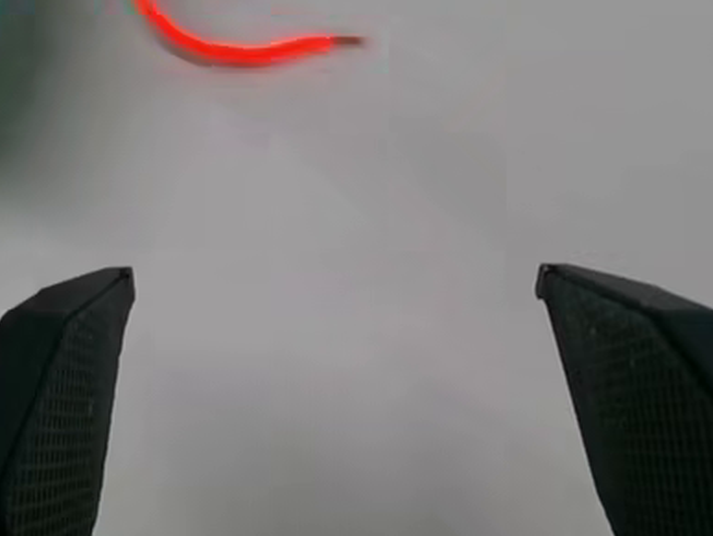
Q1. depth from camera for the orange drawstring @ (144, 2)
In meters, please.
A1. roughly 0.214 meters

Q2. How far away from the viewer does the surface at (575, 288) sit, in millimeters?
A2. roughly 98 millimeters

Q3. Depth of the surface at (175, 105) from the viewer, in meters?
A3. roughly 0.210 meters

